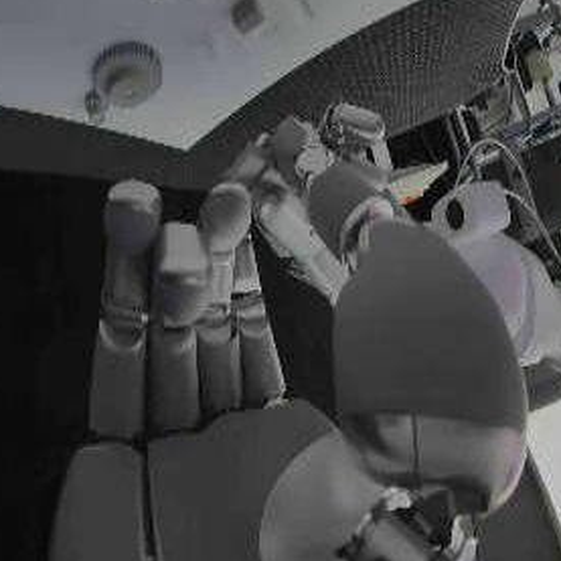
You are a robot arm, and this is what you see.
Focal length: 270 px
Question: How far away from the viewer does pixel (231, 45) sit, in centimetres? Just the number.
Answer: 20.6

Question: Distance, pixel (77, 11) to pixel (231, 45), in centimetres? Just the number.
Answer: 13.4

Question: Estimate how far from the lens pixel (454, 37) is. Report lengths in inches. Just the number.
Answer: 10.5

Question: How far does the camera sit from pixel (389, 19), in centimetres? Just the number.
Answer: 22.3

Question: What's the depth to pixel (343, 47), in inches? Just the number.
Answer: 10.0

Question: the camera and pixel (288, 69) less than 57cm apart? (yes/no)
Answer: yes

